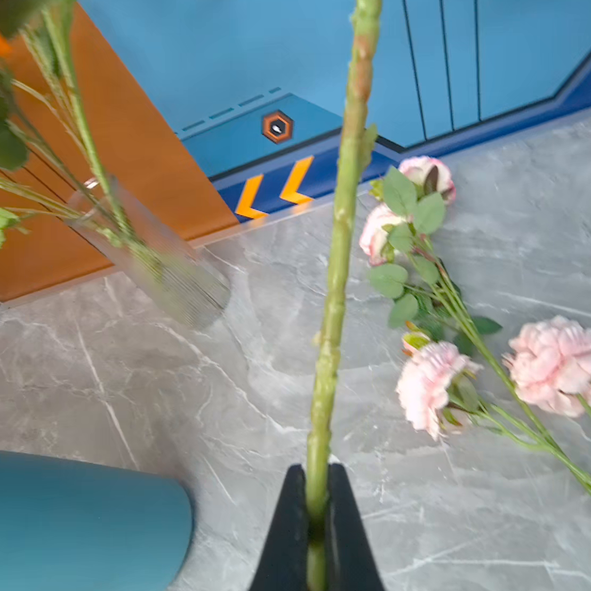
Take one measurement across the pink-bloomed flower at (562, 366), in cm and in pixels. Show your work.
Physical size ≈ 7.0 cm
Opposite edges: (544, 409), (580, 325)
Size in the image = √((580 − 544)² + (409 − 325)²) = 91 px
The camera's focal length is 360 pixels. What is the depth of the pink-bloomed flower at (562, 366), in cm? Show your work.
Distance from the camera = focal length × physical size ÷ size in the image = 360 × 7.0 ÷ 91 = 27.7 cm
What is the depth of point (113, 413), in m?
0.47
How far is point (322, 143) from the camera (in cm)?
51.1
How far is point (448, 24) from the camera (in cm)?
40.3
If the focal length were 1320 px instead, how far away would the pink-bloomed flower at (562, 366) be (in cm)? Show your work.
Distance from the camera = focal length × physical size ÷ size in the image = 1320 × 7.0 ÷ 91 = 101.5 cm
